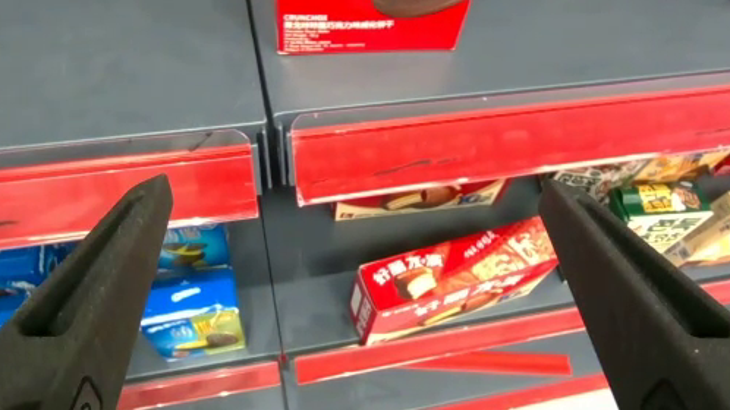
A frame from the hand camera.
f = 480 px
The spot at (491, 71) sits 269mm from the camera.
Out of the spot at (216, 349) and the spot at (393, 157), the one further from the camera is the spot at (216, 349).
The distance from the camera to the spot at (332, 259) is 657mm.
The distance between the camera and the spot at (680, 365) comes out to 78mm.
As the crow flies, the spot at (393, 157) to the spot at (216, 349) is 398mm.
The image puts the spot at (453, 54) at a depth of 273mm.
